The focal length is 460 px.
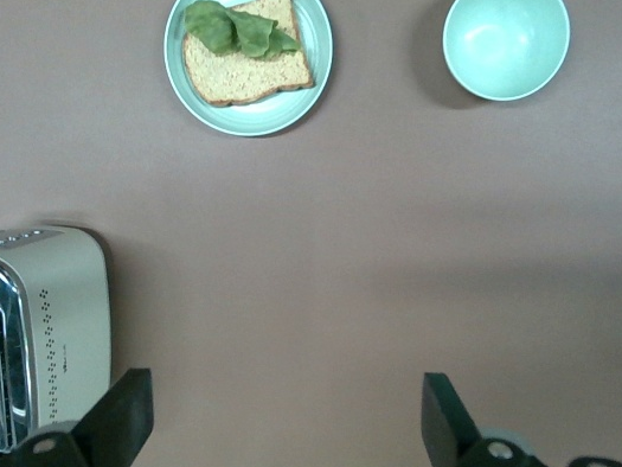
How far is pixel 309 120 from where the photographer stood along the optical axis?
565mm

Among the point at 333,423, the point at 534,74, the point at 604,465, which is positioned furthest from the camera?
the point at 333,423

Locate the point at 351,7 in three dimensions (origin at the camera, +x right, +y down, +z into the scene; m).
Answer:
(0.048, -0.270, 0.541)

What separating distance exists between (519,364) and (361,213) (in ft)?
0.950

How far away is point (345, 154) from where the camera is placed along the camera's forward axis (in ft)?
1.870

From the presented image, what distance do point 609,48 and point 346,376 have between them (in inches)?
20.53

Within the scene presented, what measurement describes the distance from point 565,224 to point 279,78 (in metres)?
0.398

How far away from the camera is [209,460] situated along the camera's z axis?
2.137 feet

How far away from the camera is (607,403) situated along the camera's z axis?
0.606m

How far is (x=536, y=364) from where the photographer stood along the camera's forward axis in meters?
0.601

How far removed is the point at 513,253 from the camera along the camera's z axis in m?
0.579

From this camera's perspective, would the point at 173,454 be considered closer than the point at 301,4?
No

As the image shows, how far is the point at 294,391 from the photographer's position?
62.6 cm

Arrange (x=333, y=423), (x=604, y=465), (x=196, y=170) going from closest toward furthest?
1. (x=604, y=465)
2. (x=196, y=170)
3. (x=333, y=423)

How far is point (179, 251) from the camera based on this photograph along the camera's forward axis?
60.2cm

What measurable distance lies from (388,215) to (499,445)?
0.480m

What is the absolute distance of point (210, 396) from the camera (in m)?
0.635

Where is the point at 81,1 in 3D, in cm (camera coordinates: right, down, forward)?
(-28.2, -28.4, 55.5)

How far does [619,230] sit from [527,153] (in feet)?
0.503

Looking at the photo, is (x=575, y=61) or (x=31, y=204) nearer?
(x=575, y=61)

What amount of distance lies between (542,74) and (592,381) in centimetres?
40.3

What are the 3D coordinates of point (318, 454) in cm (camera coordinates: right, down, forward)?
(1.0, 30.6, 64.0)

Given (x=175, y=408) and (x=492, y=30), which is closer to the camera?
(x=492, y=30)
